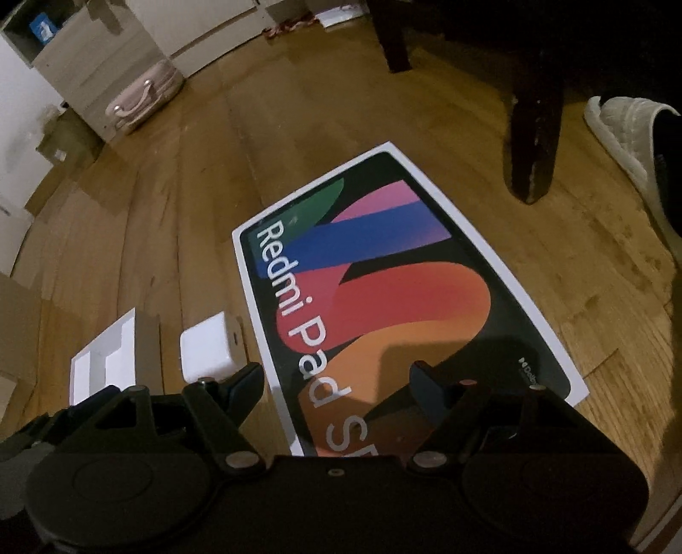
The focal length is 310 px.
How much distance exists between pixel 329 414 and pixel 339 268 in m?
0.100

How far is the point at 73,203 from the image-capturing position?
789 millimetres

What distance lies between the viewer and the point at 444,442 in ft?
0.206

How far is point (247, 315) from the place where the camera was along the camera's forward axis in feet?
0.940

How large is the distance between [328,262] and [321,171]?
161 mm

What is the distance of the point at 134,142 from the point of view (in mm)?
748

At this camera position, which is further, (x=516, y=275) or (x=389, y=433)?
(x=516, y=275)

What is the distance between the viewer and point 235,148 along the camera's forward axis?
1.466ft

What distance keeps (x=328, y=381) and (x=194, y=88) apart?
1.011 metres

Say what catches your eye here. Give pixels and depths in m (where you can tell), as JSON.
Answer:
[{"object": "white slipper", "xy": [627, 141]}, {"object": "dark furniture leg", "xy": [532, 124], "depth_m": 0.161}, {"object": "Redmi Pad lid", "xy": [383, 290], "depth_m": 0.203}, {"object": "adapter", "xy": [211, 347], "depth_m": 0.247}]

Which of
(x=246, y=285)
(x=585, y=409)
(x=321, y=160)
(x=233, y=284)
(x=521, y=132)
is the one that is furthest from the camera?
(x=321, y=160)

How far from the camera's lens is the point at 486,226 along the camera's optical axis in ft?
0.784

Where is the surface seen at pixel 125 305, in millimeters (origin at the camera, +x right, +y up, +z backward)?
(-290, -11, -375)

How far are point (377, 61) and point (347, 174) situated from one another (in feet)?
1.179

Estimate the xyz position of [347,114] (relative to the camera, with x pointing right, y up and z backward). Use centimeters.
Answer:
(1.7, 24.7, -38.2)

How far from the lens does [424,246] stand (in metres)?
0.206

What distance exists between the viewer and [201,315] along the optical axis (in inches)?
12.14

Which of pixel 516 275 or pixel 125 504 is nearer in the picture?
pixel 125 504
